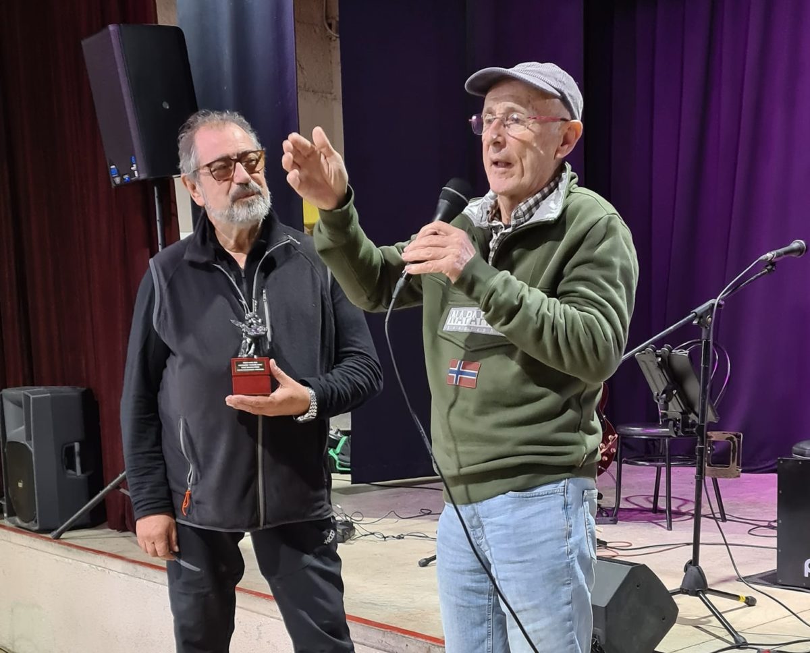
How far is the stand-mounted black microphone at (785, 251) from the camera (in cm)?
304.3
